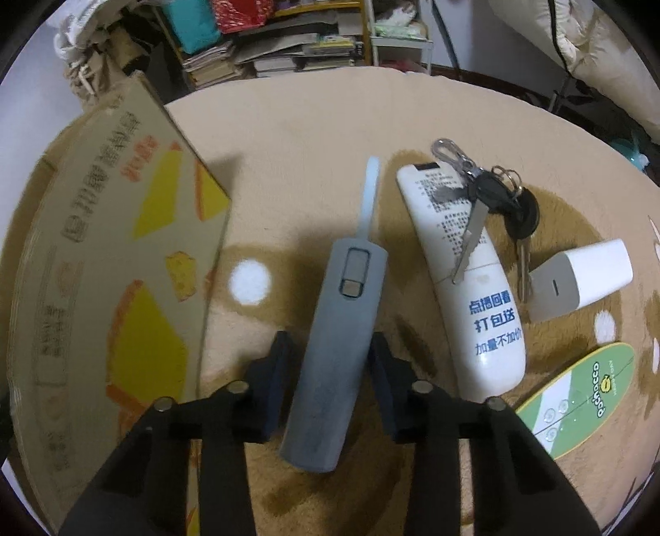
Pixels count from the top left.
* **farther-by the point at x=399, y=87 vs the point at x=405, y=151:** 0.03 metres
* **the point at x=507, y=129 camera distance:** 0.16 metres
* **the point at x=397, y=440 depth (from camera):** 0.07 metres
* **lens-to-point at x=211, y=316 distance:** 0.14 metres
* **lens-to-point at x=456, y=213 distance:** 0.12 metres
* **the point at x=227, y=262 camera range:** 0.15 metres
